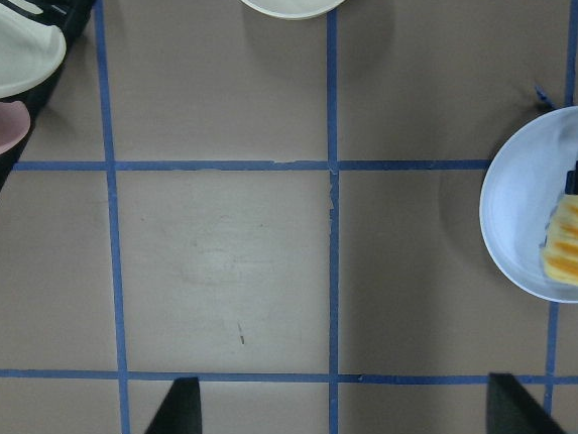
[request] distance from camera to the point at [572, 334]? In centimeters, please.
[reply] Somewhere near 50.6 cm.
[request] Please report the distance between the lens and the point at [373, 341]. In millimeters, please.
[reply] The point at [373, 341] sits about 520 mm away.
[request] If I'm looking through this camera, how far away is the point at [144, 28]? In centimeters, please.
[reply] Estimated at 49.0 cm.
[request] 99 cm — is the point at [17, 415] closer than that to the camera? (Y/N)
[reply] Y
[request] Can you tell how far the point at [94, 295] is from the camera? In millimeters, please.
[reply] Somewhere near 533 mm.
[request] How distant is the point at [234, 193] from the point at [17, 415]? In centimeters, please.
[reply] Approximately 37.1 cm.
